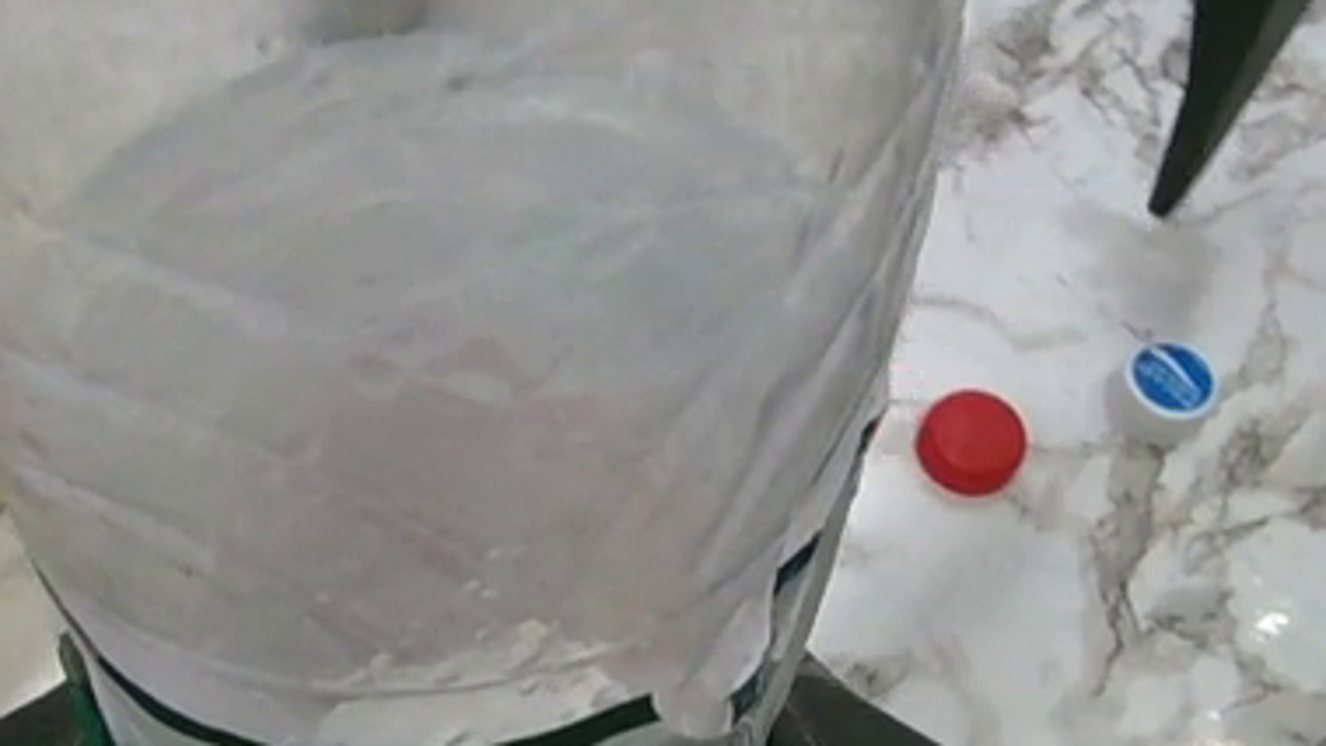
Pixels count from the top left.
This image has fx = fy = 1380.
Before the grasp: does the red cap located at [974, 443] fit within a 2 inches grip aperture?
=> Yes.
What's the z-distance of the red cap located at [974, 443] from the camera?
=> 16 inches.
